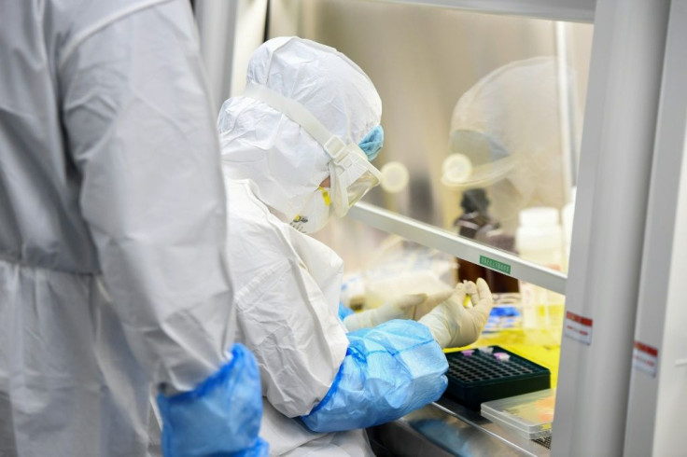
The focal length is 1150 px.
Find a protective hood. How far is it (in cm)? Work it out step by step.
Location: (285, 138)
Endpoints: (259, 196), (335, 50)
Size in pixels = sqrt((335 - 259)^2 + (196 - 50)^2) = 165 px
Physical size ≈ 27.8 cm
Distance from the camera = focal length * physical size / size in pixels = 1150 * 27.8 / 165 = 193.8 cm
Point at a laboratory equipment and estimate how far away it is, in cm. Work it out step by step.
Location: (492, 376)
Endpoints: (447, 376), (550, 374)
Size in pixels = sqrt((550 - 447)^2 + (376 - 374)^2) = 103 px
Physical size ≈ 18.6 cm
Distance from the camera = focal length * physical size / size in pixels = 1150 * 18.6 / 103 = 207.7 cm
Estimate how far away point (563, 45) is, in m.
2.117
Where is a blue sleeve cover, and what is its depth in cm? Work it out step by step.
Location: (382, 378)
Endpoints: (307, 426), (434, 342)
Size in pixels = sqrt((434 - 307)^2 + (426 - 342)^2) = 152 px
Physical size ≈ 25.4 cm
Distance from the camera = focal length * physical size / size in pixels = 1150 * 25.4 / 152 = 192.2 cm
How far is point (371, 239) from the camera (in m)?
2.607
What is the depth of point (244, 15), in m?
2.540
